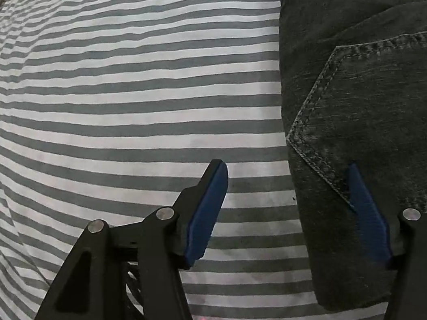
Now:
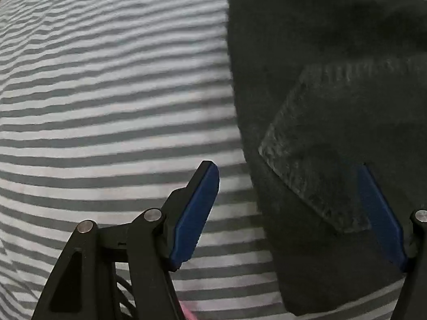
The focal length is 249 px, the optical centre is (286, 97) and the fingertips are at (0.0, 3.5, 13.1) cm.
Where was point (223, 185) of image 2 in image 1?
[260, 171]
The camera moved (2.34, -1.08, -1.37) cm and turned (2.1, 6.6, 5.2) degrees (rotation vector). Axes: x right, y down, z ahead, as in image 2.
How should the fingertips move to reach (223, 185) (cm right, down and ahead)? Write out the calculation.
Same point in image 1: (260, 171)
Lens distortion: too large to triangulate
Depth: about 14.7 cm
Right of the camera: about -4.0 cm
Down from the camera: about 5.6 cm
Offset = (right, down, depth) - fingertips = (-4.0, 5.6, 14.7) - (0.0, 3.5, 13.1) = (-4.0, 2.1, 1.6) cm
Between the fingers? no
